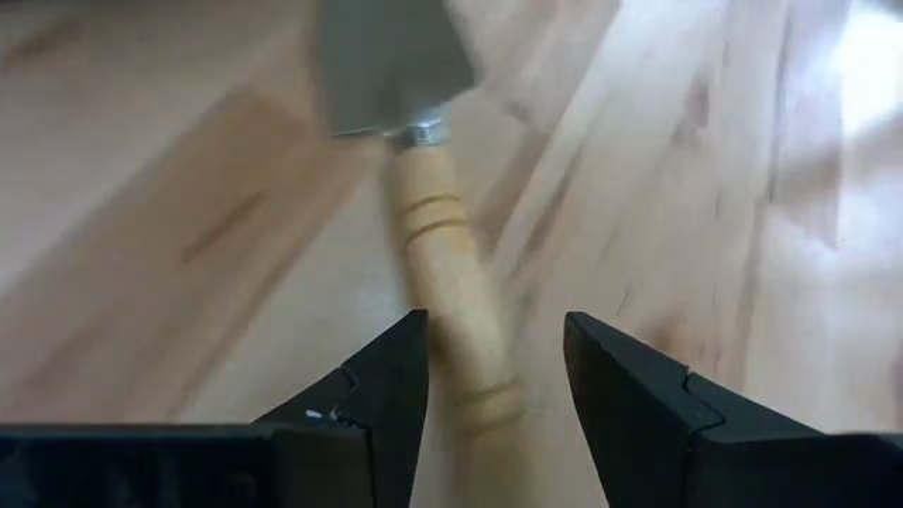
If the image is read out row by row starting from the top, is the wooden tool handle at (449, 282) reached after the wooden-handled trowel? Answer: yes
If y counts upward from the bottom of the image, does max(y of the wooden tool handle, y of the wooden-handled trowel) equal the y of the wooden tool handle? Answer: no
